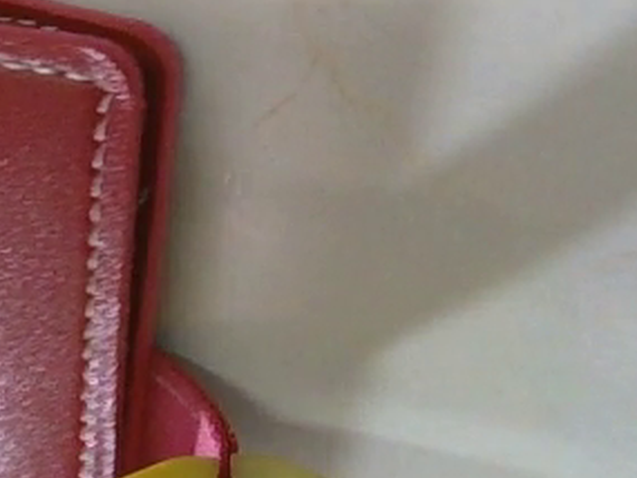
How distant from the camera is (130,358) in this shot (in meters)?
0.10

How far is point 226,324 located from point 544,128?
0.04 meters

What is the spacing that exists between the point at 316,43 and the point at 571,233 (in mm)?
32

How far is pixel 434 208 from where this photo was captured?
0.09 m

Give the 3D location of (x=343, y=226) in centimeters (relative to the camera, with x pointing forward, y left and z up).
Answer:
(9.8, -0.2, 0.1)

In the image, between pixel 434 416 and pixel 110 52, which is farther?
pixel 434 416

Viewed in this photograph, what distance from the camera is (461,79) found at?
0.09 meters

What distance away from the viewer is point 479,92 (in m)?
0.09

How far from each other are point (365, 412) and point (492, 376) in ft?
0.05

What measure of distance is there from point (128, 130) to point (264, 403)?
0.141ft

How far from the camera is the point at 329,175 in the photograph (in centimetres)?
9.5

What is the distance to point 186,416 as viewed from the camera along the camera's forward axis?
10.8 cm

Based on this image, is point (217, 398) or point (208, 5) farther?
point (217, 398)

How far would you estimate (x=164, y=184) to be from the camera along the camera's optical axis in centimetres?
9.6

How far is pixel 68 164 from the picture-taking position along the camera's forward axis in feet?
0.28

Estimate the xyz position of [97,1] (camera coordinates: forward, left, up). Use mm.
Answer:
(93, 24, 26)

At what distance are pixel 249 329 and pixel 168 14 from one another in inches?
1.53

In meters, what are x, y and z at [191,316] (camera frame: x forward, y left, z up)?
(0.109, 0.016, -0.010)

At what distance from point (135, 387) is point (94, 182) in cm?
3.0

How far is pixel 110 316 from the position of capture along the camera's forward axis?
0.10m
